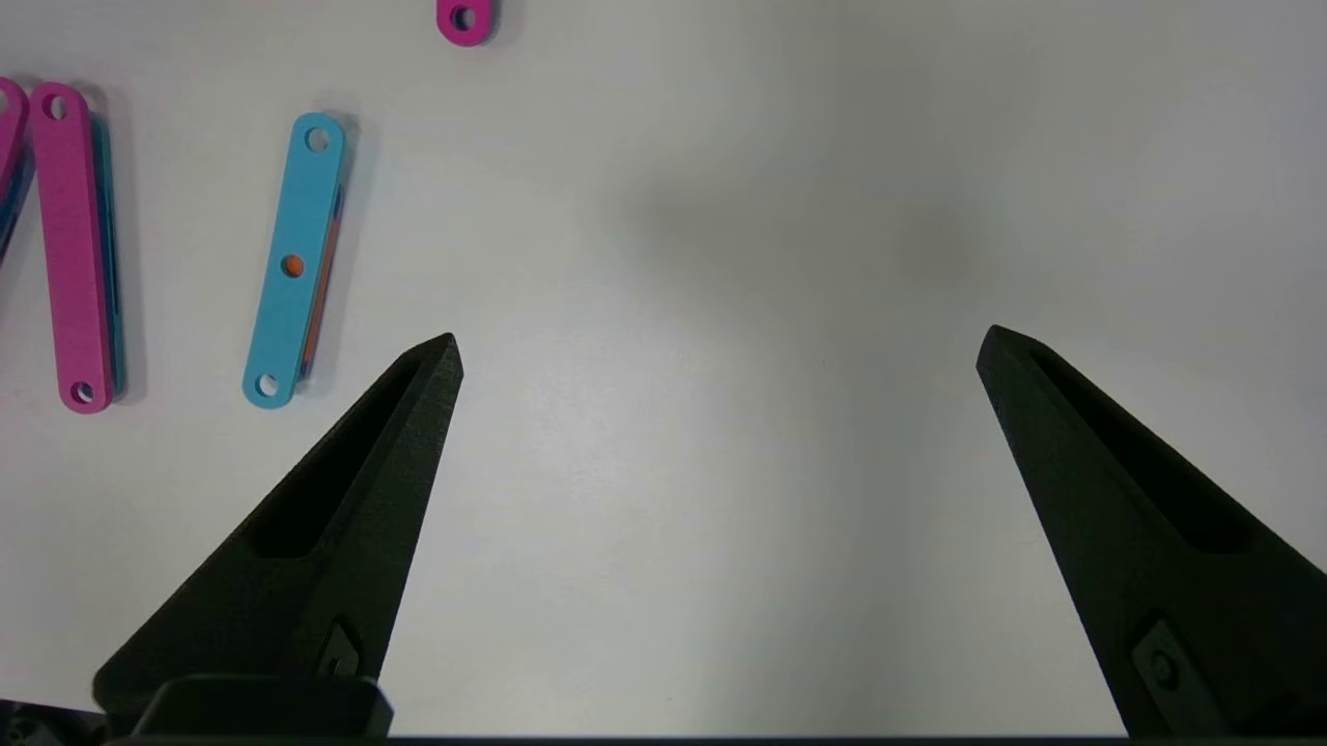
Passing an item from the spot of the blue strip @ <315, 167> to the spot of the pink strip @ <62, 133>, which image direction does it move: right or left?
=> left
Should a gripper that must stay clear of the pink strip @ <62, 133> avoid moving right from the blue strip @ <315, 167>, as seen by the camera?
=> no
